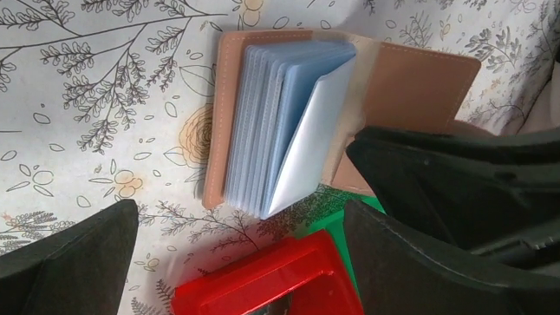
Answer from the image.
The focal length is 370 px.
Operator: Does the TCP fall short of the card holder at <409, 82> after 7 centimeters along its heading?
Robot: Yes.
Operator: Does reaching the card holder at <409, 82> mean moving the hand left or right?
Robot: Right.
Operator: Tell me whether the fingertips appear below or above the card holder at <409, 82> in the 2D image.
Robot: Below.
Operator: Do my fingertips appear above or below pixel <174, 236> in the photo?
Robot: Above.
